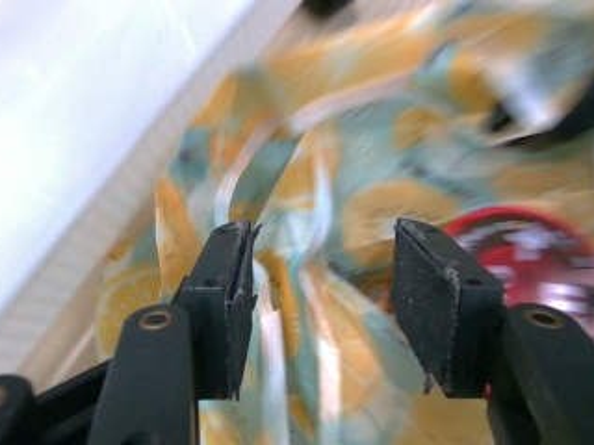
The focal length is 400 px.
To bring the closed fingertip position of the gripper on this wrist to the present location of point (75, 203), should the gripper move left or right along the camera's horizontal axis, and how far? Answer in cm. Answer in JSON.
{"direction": "left", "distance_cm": 9.2}

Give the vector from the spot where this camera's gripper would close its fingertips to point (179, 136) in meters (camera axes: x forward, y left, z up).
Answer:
(0.071, 0.062, 0.047)

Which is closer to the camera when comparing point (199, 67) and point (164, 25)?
point (199, 67)

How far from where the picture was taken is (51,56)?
0.221 m

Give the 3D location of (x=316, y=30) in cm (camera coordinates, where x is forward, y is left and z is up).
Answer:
(26.6, -1.3, 12.7)

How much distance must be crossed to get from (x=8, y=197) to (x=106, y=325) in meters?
0.095

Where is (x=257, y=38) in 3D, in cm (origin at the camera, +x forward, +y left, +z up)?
(20.7, 2.1, 9.5)

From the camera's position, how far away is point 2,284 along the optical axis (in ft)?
0.583

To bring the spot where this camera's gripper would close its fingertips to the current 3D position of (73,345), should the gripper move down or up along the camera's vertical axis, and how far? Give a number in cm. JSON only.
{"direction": "down", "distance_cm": 5.6}

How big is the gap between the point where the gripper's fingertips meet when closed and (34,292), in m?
0.114

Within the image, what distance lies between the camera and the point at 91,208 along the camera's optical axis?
0.157 meters

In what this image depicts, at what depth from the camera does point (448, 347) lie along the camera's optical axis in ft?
0.246

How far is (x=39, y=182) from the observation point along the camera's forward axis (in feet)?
0.637

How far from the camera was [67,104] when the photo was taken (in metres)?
0.209

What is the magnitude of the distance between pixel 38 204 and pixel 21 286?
6.3cm

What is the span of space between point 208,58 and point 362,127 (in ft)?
0.246

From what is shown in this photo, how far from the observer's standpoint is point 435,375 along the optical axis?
0.263 feet

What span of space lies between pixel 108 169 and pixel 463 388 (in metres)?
0.142

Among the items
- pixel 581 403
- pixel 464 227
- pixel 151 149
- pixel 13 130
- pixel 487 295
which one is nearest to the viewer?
pixel 581 403

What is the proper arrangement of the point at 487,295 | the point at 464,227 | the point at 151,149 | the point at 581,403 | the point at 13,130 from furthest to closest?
the point at 13,130, the point at 151,149, the point at 464,227, the point at 487,295, the point at 581,403

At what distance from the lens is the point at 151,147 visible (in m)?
0.171

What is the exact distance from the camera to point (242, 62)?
0.205 metres

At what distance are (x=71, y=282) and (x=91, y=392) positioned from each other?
0.388 feet

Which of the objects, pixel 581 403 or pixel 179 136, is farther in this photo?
pixel 179 136

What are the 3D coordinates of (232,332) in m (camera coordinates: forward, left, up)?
(0.076, 0.012, -0.021)

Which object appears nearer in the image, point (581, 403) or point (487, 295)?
point (581, 403)

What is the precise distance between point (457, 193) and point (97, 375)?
0.151m
